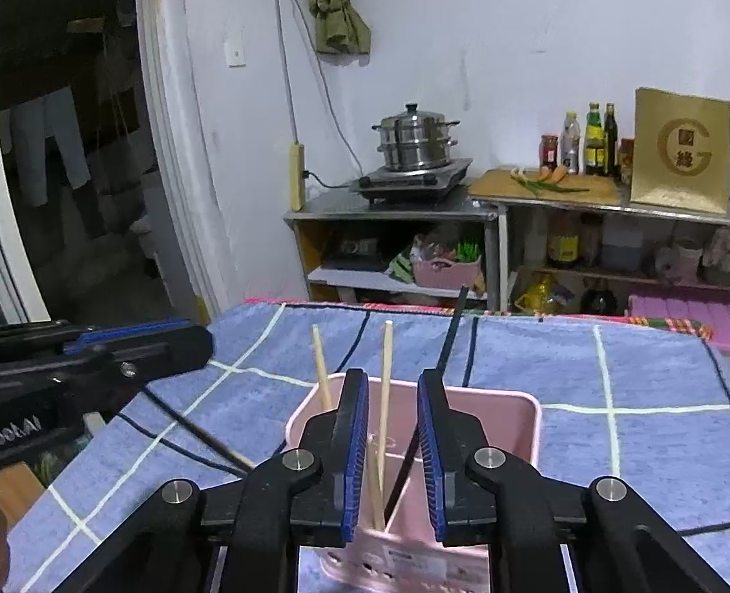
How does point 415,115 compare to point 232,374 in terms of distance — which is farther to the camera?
point 415,115

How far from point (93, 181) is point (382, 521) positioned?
3376 mm

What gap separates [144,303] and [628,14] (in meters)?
3.16

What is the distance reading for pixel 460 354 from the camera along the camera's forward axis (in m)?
0.48

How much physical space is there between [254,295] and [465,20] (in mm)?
1292

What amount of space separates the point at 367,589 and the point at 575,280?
1.42m

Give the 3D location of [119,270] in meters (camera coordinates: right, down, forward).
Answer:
(-2.190, -0.212, 3.058)

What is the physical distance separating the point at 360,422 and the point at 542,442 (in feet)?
1.04

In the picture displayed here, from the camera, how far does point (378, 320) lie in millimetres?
579

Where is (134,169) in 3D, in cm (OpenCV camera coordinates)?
(-185.6, -98.4, 267.0)

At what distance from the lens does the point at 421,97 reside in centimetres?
144.2

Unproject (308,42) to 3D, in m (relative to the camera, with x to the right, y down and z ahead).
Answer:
(-0.239, -1.001, 1.335)

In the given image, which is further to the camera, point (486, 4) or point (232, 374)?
point (486, 4)

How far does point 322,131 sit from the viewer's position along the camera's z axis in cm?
148.6

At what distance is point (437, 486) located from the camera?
74mm

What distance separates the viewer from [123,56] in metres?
2.14

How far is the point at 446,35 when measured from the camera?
1271 mm

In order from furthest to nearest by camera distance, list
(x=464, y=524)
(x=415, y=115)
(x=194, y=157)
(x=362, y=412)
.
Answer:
(x=415, y=115)
(x=194, y=157)
(x=362, y=412)
(x=464, y=524)

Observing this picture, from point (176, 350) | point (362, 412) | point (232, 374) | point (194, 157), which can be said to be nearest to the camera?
point (362, 412)

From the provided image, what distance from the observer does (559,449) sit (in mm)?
325

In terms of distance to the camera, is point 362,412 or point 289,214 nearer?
point 362,412

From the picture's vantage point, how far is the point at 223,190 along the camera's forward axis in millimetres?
1155

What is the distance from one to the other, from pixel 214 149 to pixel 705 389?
1.27m
